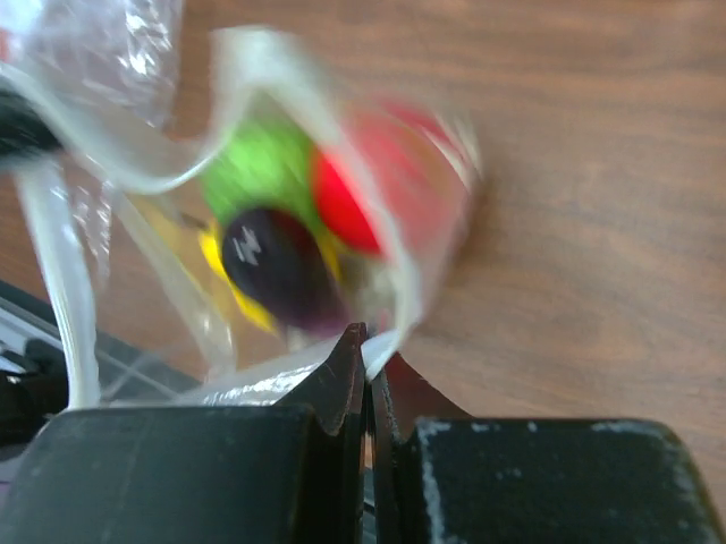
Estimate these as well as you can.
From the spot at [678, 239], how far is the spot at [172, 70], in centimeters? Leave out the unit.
46.4
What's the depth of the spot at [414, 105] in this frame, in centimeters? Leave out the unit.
35.4
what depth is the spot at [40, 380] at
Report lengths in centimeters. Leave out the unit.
46.7
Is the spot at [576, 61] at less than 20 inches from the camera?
Yes.
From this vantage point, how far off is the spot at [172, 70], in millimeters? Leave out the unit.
440
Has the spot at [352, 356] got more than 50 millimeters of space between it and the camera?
Yes.
